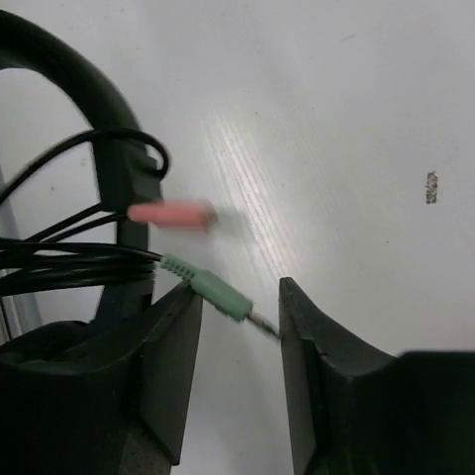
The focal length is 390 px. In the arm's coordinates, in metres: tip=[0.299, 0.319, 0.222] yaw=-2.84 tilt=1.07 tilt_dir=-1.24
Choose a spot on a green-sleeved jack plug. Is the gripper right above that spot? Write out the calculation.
Green-sleeved jack plug: at (216, 291)
Where the gripper would land: (260, 302)
Error right in the picture ≈ -0.005 m
Error up in the picture ≈ -0.004 m
Picture right, in the arm's axes = (cos(yaw), sin(yaw)) = (cos(-2.84), sin(-2.84)) = (-0.955, -0.297)
Picture up, in the arm's axes = (-sin(yaw), cos(yaw)) = (0.297, -0.955)
Move = error right · picture right + error up · picture up = -0.005 · (-0.955, -0.297) + (-0.004) · (0.297, -0.955) = (0.004, 0.005) m
Goal = tip + move = (0.299, 0.319) + (0.004, 0.005) = (0.303, 0.324) m
Length of the move = √(0.004² + 0.005²) = 0.006 m
Lined up (within 0.02 m)? 0.006 < 0.02, so yes
